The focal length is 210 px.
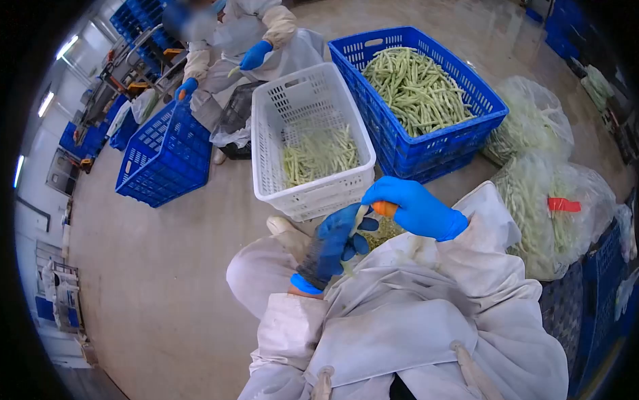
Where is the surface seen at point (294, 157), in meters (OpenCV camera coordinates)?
(-0.123, -0.212, 1.017)

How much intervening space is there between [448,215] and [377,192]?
11.0 centimetres

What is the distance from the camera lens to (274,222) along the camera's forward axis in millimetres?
906

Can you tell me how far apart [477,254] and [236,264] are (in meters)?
0.50

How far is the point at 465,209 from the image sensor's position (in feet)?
1.27

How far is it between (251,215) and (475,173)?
118.5 centimetres

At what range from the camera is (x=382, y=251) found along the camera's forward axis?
628 millimetres

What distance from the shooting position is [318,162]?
1.02m

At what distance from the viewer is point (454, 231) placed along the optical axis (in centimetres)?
24.1

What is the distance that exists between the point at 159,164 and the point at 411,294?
1323mm

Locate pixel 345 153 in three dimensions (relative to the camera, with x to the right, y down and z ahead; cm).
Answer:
(12.1, -21.9, 96.5)

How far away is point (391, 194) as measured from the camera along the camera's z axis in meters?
0.28

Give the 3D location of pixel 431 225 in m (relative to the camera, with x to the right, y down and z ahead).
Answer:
(0.155, 0.034, 0.259)

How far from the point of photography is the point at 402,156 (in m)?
0.60

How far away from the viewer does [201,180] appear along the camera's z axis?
120.1 cm

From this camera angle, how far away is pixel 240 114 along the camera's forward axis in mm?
1180

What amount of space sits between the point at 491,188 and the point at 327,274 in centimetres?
41.2
